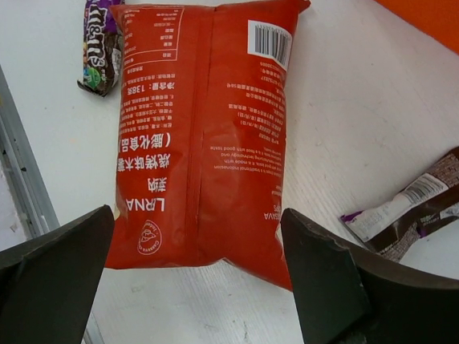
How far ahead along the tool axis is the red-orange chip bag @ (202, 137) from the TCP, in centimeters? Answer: 8.8
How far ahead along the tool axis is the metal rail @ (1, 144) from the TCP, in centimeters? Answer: 19.9
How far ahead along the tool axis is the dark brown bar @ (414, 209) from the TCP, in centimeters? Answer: 5.9
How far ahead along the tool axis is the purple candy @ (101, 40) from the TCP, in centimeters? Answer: 24.7
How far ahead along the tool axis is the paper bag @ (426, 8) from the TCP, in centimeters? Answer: 20.5
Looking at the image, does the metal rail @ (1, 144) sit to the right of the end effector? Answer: No
